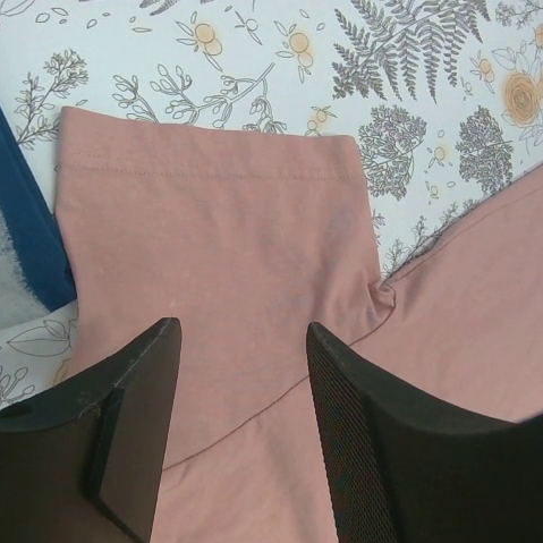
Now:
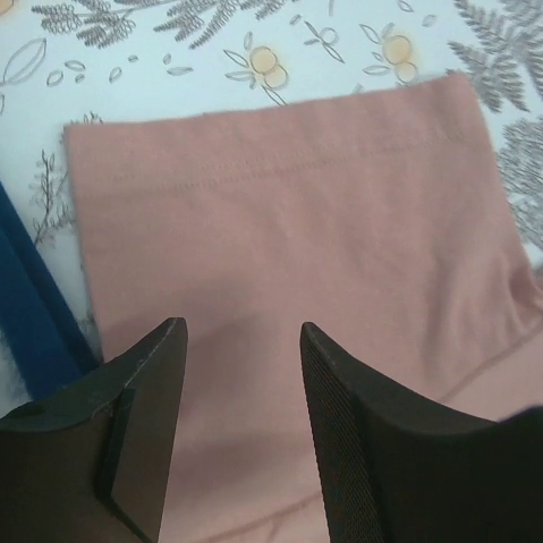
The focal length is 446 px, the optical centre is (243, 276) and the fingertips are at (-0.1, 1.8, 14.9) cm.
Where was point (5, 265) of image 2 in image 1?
out of view
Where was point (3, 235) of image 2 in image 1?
out of view
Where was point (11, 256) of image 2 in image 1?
[4, 145]
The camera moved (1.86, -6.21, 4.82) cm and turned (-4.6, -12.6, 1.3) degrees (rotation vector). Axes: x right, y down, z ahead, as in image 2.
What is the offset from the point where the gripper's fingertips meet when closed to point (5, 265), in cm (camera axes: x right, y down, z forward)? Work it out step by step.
Same point in image 1: out of view, so can't triangulate
Depth by eye: about 14.7 cm
Right of the camera = (x - centre x) * depth / focal length = (5 - 243) * 14.7 / 446 = -7.8 cm
Down from the camera = (y - centre y) * depth / focal length = (265 - 276) * 14.7 / 446 = -0.4 cm
Offset = (right, down, depth) - fingertips = (-7.8, -0.4, 14.7) - (-0.1, 1.8, 14.9) = (-7.7, -2.2, -0.2) cm
Is that point where the fingertips would close? no
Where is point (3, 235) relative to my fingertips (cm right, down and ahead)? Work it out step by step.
Same point in image 1: out of view, so can't triangulate
Depth by eye: about 14.9 cm
Right of the camera = (x - centre x) * depth / focal length = (3 - 243) * 14.9 / 446 = -8.0 cm
Down from the camera = (y - centre y) * depth / focal length = (235 - 276) * 14.9 / 446 = -1.4 cm
Offset = (right, down, depth) - fingertips = (-8.0, -1.4, 14.9) - (-0.1, 1.8, 14.9) = (-7.9, -3.2, 0.0) cm
Is that point where the fingertips would close? no
